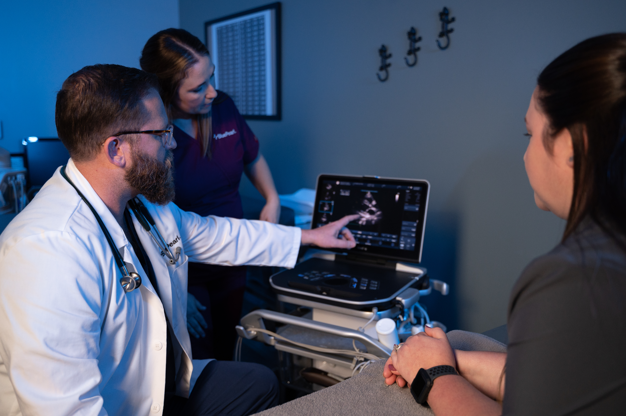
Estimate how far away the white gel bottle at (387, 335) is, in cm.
125.0
